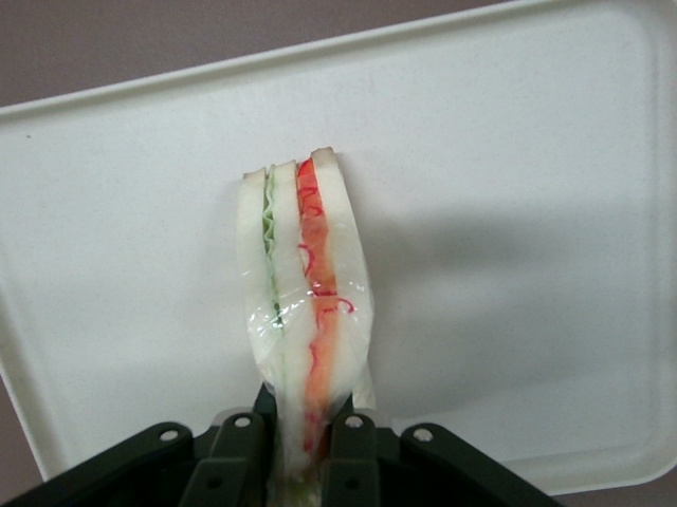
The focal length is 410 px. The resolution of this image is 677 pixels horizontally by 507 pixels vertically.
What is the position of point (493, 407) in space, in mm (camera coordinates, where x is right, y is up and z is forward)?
(89, -87, 239)

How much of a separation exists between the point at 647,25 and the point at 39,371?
0.370 meters

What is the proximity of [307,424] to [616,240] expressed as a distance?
18.8 centimetres

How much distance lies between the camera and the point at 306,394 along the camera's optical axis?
0.136 meters

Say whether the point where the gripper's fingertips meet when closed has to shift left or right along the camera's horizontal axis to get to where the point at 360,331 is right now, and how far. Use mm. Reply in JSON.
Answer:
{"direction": "right", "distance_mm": 19}

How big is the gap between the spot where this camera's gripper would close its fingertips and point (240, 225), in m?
0.075

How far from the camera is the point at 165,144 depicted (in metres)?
0.210

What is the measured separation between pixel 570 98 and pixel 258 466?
211 millimetres

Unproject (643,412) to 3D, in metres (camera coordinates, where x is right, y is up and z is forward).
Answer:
(0.176, -0.090, 0.238)

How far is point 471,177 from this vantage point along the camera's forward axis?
0.210 m

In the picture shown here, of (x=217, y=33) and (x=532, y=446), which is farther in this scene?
(x=532, y=446)

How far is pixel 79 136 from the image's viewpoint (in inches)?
8.26

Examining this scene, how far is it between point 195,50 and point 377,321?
0.168m

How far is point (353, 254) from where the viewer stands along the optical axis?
16.1 centimetres

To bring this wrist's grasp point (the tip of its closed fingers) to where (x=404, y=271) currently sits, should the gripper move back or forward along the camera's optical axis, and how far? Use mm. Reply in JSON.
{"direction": "forward", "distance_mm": 59}

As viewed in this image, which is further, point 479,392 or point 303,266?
point 479,392

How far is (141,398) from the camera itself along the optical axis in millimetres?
244

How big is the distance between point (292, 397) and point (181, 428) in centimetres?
3.6

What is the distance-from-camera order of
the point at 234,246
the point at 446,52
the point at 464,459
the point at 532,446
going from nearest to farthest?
1. the point at 464,459
2. the point at 446,52
3. the point at 234,246
4. the point at 532,446

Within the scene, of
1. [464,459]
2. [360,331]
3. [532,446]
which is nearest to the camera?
[464,459]

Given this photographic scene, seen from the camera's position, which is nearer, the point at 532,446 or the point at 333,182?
the point at 333,182

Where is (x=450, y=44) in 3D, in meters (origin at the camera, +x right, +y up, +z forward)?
(0.052, 0.103, 0.196)

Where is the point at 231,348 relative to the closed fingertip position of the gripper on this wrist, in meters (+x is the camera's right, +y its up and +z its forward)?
(-0.051, 0.001, 0.072)

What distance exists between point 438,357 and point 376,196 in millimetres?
98

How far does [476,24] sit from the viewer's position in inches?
7.64

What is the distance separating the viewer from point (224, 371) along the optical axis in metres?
0.239

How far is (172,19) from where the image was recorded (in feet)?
0.647
